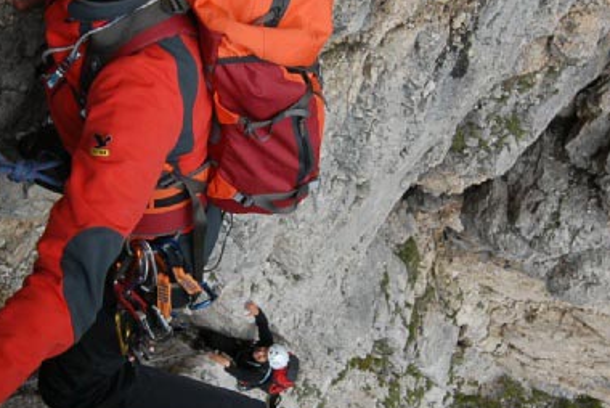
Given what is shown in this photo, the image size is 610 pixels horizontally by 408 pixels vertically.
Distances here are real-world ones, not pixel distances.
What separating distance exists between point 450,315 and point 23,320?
39.5 ft

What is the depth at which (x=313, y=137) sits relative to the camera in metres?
4.74

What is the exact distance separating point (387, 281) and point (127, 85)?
31.4 feet

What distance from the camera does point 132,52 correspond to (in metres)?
4.06

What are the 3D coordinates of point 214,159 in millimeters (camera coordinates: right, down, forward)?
(-451, -219, 4760)

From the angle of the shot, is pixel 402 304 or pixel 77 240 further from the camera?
pixel 402 304

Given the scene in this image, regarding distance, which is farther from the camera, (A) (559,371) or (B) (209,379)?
(A) (559,371)

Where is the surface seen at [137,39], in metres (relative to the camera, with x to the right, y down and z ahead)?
(-0.72, -0.70, 4.07)

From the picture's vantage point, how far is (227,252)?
8161 millimetres

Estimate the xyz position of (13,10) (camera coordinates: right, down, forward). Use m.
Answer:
(-1.47, -0.98, 4.80)

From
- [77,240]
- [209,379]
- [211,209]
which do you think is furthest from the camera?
[209,379]

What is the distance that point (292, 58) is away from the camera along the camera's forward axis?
4.42m

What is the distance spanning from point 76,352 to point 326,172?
465 centimetres

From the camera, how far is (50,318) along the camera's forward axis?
11.7 feet

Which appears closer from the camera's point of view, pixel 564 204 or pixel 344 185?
pixel 344 185

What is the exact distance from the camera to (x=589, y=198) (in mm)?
12549

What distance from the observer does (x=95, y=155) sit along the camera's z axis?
370cm

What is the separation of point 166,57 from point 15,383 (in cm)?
147

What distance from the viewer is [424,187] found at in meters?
12.6

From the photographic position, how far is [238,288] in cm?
952

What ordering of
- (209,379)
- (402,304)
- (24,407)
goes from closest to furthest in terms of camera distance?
(24,407) < (209,379) < (402,304)

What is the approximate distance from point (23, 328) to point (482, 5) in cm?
626

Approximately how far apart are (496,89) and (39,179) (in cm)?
750
